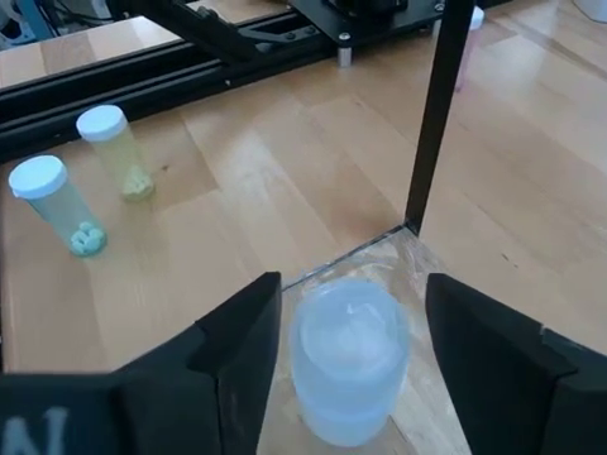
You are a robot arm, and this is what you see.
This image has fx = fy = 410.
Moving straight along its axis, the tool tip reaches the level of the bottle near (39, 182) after 111 millimeters.
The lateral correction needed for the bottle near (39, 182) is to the left.
